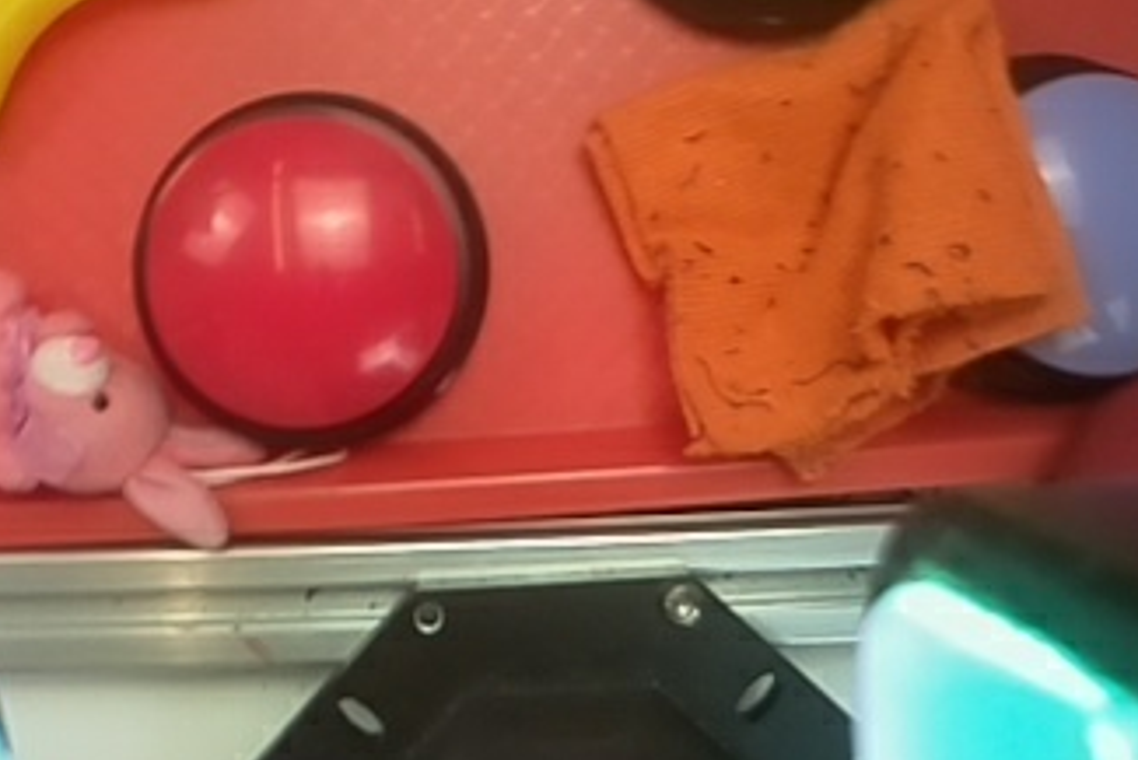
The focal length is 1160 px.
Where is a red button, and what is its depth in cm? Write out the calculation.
Location: (309, 260)
Opposite edges: (134, 269), (484, 269)
Apparent size = 484 − 134 = 350 px
Real size ≈ 8.1 cm
Depth = focal length × real size ÷ apparent size = 1160 × 8.1 ÷ 350 = 26.8 cm
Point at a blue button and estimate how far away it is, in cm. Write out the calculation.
Location: (1136, 225)
Opposite edges: (1106, 384), (1137, 78)
Apparent size = √((1137 − 1106)² + (384 − 78)²) = 308 px
Real size ≈ 7.4 cm
Depth = focal length × real size ÷ apparent size = 1160 × 7.4 ÷ 308 = 27.9 cm
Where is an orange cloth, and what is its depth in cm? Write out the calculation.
Location: (849, 225)
Opposite edges: (664, 307), (1030, 148)
Apparent size = √((1030 − 664)² + (307 − 148)²) = 399 px
Real size ≈ 8.9 cm
Depth = focal length × real size ÷ apparent size = 1160 × 8.9 ÷ 399 = 25.9 cm
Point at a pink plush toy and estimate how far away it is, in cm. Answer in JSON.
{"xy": [29, 401], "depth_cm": 25.8}
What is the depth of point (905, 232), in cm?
24.3
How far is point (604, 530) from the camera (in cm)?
28.1
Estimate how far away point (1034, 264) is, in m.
0.242
